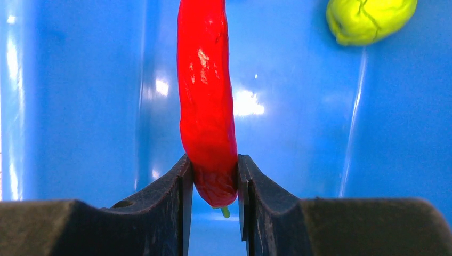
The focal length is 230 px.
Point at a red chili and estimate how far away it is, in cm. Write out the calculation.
Location: (208, 133)
Edge pixels: (180, 105), (232, 101)
Size in pixels = √((232 - 180)² + (105 - 101)²) = 52 px
Physical size ≈ 2.5 cm
Distance from the camera = focal length × physical size / size in pixels = 230 × 2.5 / 52 = 11.1 cm
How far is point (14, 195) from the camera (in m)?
0.121
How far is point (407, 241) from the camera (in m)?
0.030
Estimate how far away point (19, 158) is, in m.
0.119
